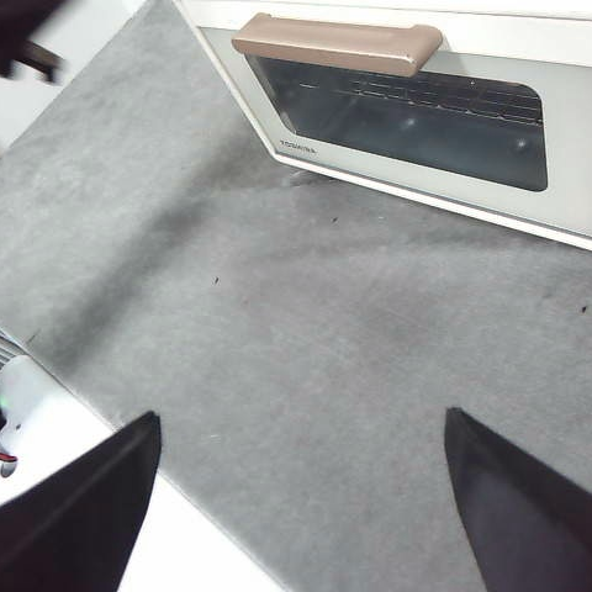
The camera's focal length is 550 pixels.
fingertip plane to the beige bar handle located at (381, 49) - 215 mm
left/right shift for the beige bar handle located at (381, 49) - right 42 mm
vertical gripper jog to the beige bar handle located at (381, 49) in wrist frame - up 86 mm
